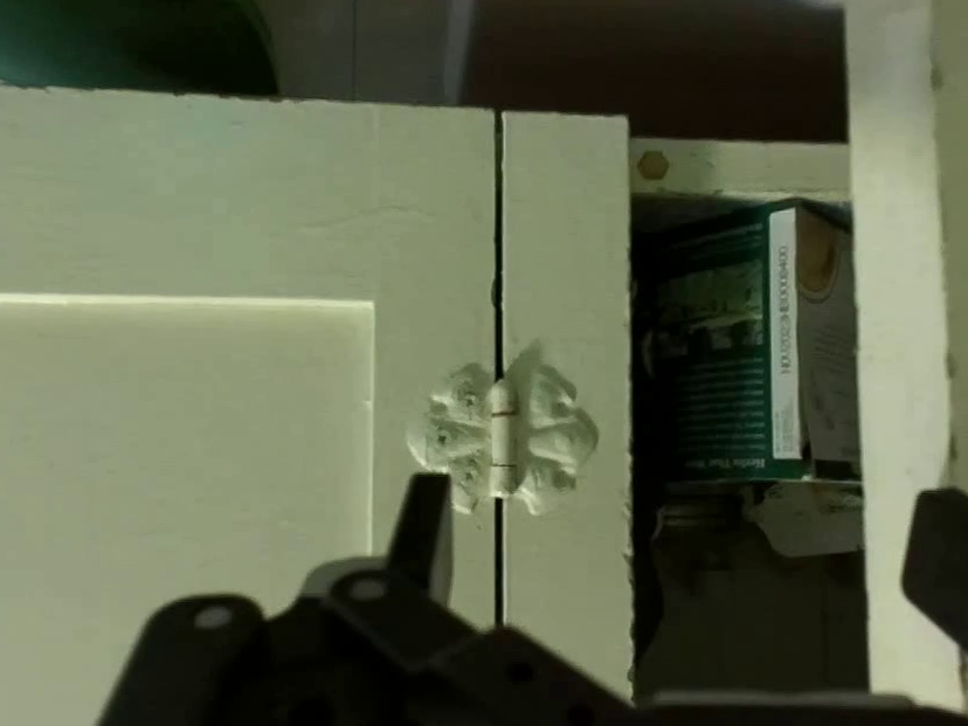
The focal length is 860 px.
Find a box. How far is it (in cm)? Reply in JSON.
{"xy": [748, 271], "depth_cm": 34.1}
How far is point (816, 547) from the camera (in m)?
0.404
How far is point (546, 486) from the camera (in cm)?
29.3
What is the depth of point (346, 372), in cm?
29.6
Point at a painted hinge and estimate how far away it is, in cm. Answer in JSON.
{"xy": [504, 431], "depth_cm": 29.0}
